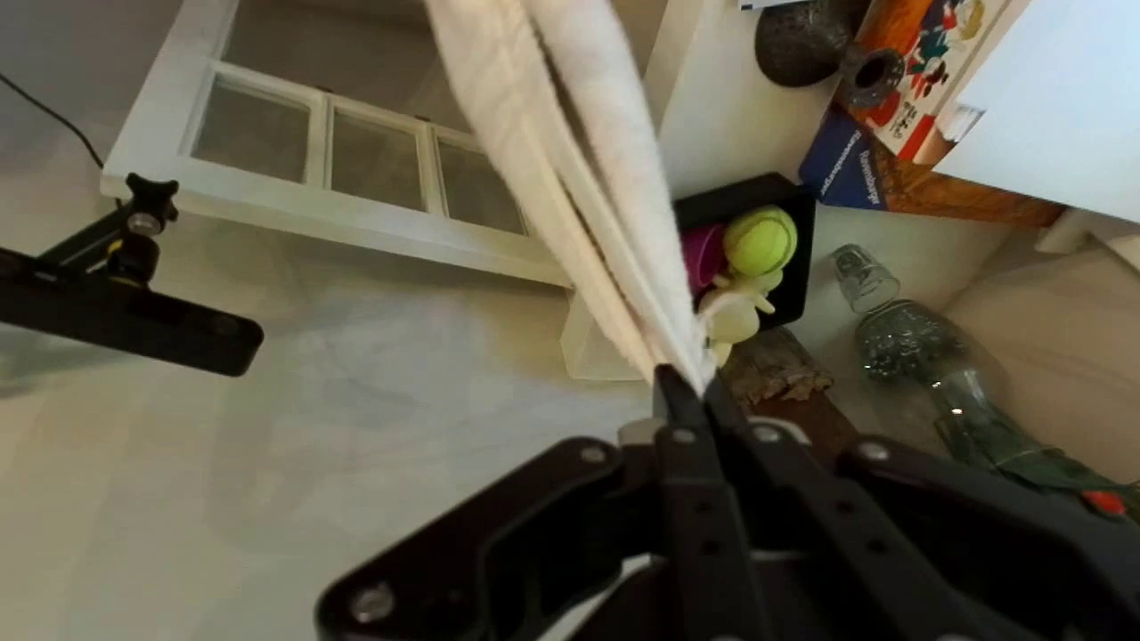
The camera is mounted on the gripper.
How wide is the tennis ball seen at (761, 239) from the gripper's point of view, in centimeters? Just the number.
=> 5.9
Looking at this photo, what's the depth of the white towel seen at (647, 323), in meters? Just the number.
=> 0.167
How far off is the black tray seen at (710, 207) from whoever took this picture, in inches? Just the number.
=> 21.7
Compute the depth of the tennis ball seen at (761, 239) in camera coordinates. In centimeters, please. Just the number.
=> 54.3
